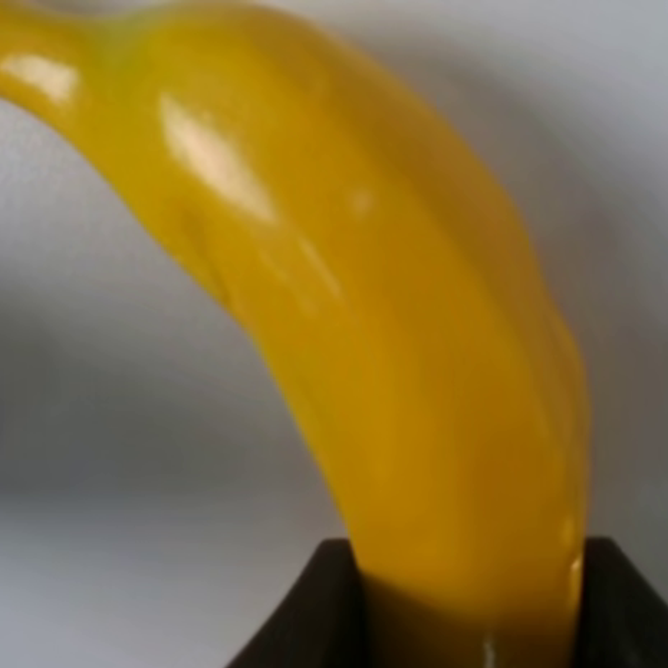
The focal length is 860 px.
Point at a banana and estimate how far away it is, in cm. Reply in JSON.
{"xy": [408, 331], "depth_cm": 8.4}
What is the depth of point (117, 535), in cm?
14.8
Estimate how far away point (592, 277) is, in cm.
12.3
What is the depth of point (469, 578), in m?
0.09
